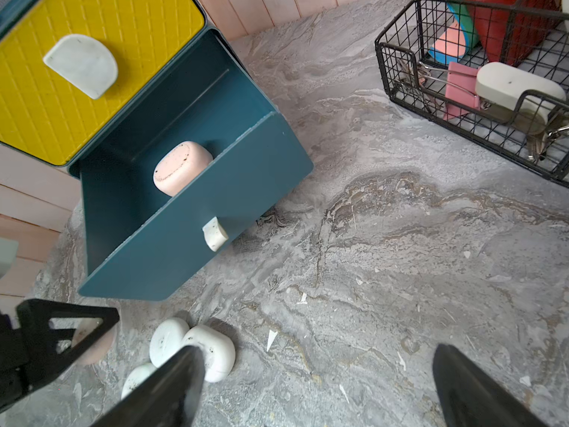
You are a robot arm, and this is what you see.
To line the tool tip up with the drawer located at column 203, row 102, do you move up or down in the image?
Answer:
Up, toward the drawer located at column 203, row 102.
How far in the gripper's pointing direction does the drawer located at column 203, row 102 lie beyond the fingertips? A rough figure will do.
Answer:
270 mm more.
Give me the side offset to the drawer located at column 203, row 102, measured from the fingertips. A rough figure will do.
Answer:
Approximately 146 mm to the left.
